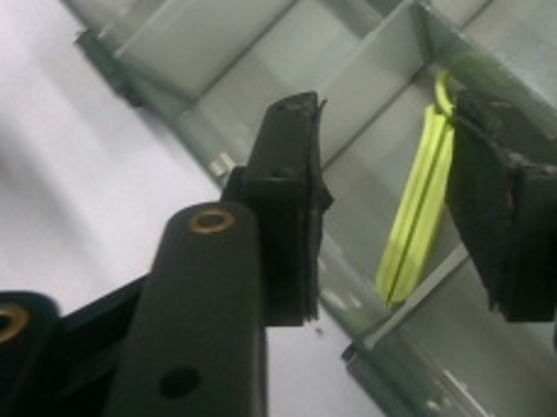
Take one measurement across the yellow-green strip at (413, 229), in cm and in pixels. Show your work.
True size ≈ 6.1 cm
Edges: (391, 305), (451, 99)
Size in the image = √((451 - 391)² + (305 - 99)²) = 215 px
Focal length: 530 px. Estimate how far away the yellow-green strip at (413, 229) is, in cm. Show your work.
Distance = focal length · true size / size in the image = 530 · 6.1 / 215 = 15.0 cm
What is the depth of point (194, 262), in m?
0.064
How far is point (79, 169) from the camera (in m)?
0.186
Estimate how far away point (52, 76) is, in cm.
19.7
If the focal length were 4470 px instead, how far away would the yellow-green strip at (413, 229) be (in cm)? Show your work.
Distance = focal length · true size / size in the image = 4470 · 6.1 / 215 = 126.8 cm
